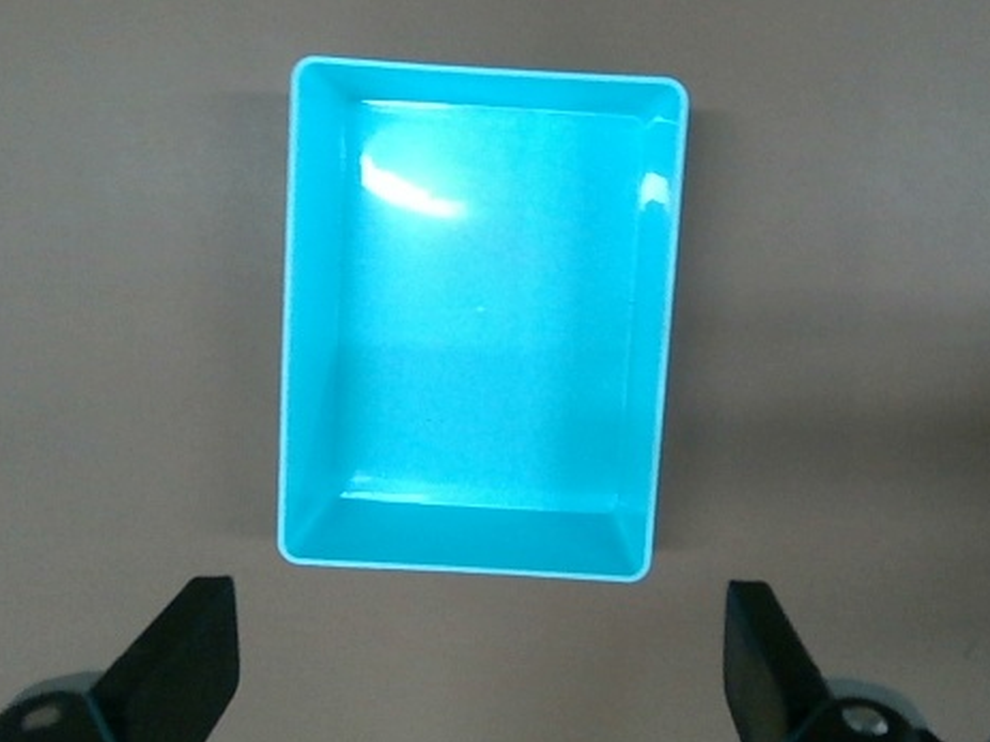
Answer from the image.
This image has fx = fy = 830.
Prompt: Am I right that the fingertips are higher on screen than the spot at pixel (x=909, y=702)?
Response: Yes.

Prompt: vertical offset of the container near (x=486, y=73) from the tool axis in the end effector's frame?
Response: I'd say 17.8 cm up.

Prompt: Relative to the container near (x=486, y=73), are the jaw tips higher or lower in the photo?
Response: In the photo, the jaw tips appear lower than the container near (x=486, y=73).

